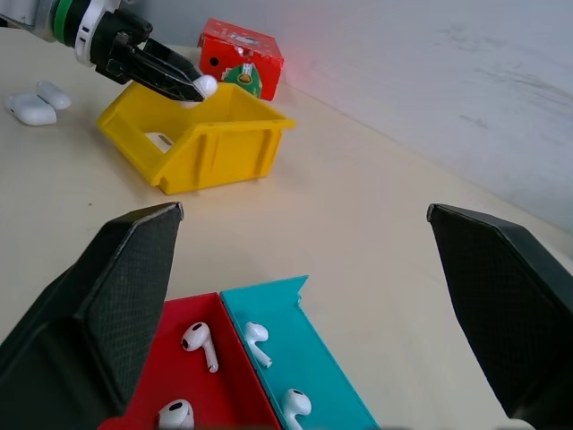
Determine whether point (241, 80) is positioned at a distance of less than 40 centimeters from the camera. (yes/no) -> No.
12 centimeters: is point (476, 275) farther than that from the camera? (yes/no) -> No.
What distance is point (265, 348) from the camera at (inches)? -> 10.1 inches.
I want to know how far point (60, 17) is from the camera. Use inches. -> 11.7 inches.
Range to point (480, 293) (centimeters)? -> 7.6 centimeters.
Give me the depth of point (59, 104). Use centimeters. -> 41.8 centimeters.
